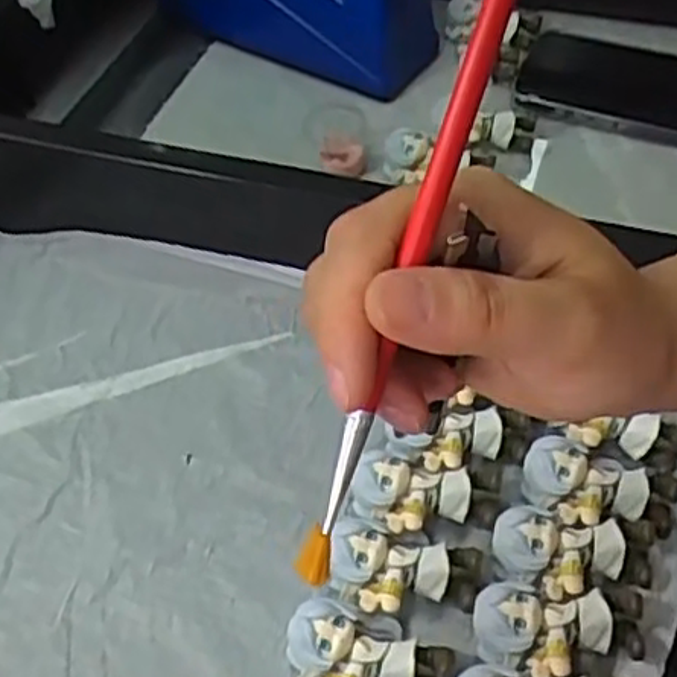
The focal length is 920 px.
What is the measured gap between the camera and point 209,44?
0.64 meters

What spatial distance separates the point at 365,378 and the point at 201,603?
22.2 centimetres

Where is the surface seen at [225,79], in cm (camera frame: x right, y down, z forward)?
(-7.5, -17.3, 60.7)

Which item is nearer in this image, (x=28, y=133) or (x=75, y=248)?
(x=28, y=133)

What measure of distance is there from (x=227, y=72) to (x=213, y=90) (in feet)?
0.10

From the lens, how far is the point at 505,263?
8.25 inches

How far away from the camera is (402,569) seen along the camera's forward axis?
368mm

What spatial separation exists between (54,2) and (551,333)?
0.47m

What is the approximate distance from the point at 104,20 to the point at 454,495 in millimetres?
399

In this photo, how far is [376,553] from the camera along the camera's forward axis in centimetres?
37.1

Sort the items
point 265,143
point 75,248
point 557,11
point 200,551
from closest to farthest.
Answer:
point 200,551 < point 75,248 < point 265,143 < point 557,11

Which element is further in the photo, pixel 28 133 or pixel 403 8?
pixel 403 8

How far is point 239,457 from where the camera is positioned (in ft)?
1.40

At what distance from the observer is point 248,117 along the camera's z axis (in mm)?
558

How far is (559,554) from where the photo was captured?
0.37 meters

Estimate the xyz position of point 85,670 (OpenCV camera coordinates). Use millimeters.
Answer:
(-102, 133, 373)

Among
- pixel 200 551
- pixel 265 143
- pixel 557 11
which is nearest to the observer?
pixel 200 551

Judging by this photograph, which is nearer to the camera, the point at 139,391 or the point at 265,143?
the point at 139,391

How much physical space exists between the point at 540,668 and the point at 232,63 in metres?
0.45

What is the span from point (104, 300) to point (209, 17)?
0.794ft

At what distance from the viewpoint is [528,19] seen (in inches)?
24.16

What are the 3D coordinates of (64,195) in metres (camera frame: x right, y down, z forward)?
(-0.140, -0.073, 0.466)

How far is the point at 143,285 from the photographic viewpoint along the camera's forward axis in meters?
0.49
